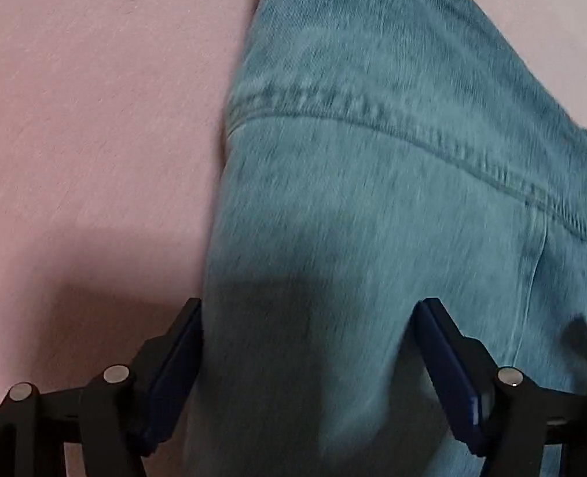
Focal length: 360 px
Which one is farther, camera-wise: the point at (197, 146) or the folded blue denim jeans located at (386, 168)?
point at (197, 146)
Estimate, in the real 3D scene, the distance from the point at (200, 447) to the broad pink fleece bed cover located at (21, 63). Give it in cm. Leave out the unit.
16.1
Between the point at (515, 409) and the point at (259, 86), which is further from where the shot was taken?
point at (259, 86)
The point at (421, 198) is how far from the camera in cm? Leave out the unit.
10.8
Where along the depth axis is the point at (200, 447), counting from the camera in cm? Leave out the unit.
8.8
